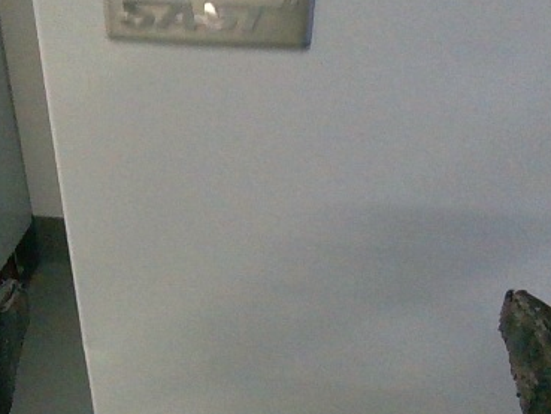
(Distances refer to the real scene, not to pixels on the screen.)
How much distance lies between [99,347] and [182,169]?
12.2 cm

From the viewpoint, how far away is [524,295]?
0.103m

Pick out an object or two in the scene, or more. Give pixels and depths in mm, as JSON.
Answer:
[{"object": "SAST badge", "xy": [206, 11], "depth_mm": 205}]

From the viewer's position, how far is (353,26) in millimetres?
207

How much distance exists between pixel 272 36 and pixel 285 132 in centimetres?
3.7

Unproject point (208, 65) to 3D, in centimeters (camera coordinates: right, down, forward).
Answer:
(-2.5, -5.2, 21.5)

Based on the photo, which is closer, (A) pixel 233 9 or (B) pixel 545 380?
(B) pixel 545 380

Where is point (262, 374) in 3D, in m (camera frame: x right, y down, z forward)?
(-0.007, 0.083, 0.302)

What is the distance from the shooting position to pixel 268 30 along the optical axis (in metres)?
0.208

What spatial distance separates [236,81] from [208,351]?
0.471 feet

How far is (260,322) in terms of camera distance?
28.4cm

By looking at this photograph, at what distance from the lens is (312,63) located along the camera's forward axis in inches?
8.41

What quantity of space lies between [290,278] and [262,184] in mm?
49

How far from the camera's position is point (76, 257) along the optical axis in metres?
0.271

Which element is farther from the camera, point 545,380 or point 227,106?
point 227,106

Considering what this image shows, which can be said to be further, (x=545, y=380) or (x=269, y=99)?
(x=269, y=99)

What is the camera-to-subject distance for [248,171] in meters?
0.238

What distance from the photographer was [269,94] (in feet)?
0.723
